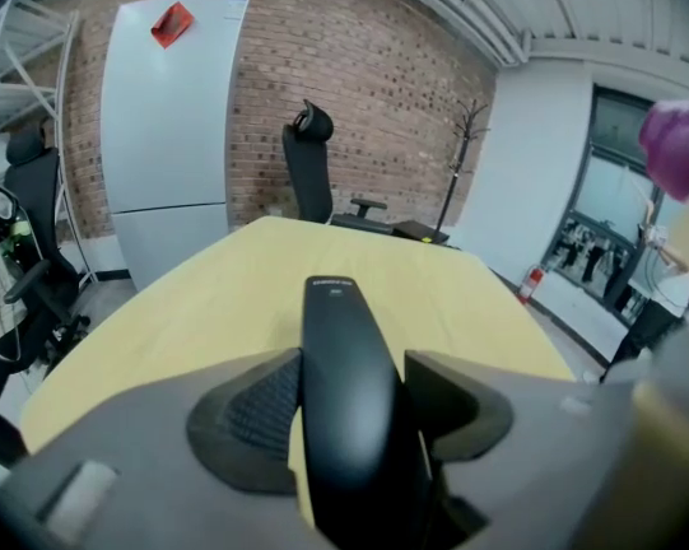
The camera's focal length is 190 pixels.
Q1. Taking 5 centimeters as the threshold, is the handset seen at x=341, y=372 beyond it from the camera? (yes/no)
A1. yes

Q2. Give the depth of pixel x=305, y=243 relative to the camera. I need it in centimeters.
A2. Approximately 38.3 centimeters.

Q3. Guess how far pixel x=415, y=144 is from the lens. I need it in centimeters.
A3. That's 145.8 centimeters.

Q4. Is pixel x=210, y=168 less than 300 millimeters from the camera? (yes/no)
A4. no

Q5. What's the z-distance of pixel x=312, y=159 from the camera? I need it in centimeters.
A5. 85.3 centimeters or so.

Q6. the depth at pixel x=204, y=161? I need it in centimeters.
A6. About 54.5 centimeters.

